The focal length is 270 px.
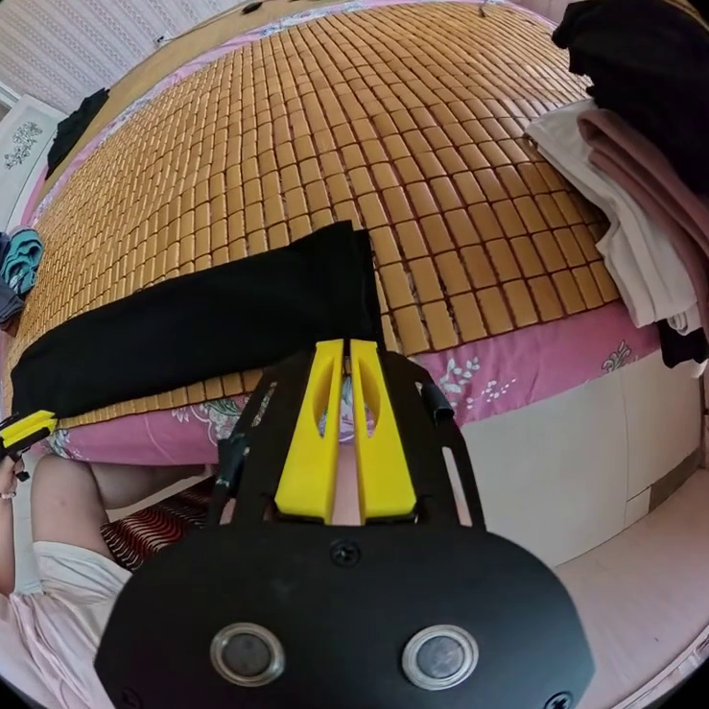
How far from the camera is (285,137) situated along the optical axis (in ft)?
0.950

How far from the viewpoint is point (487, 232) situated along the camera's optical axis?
231 mm

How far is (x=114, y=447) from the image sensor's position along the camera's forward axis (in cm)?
31.3

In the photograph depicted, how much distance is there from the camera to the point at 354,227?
25.6cm

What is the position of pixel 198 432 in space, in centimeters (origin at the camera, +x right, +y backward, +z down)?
(-18.3, -27.8, 9.3)

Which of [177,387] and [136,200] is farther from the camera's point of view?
[136,200]

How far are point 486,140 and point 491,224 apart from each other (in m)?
0.127

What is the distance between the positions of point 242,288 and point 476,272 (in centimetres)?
22.7

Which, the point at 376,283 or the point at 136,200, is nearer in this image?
the point at 376,283

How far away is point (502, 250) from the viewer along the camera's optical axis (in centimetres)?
22.6

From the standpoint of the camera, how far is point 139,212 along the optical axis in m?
0.347

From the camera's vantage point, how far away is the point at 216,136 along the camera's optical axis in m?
0.326

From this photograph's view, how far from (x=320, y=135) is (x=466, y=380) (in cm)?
34.2

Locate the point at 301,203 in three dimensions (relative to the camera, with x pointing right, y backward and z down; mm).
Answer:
(-59, -270, -168)

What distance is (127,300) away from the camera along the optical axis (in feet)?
0.898

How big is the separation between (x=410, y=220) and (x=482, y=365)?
0.515 ft

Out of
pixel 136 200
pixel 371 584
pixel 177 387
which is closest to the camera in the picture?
pixel 371 584

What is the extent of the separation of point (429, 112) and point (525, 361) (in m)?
0.327

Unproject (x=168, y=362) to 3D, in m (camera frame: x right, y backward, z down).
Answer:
(-0.214, -0.267, 0.010)

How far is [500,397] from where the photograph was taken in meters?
0.239

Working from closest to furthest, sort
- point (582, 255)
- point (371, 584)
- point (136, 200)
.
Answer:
point (371, 584) → point (582, 255) → point (136, 200)

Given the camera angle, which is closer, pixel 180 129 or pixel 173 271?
pixel 173 271

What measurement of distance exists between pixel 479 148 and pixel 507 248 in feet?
0.454
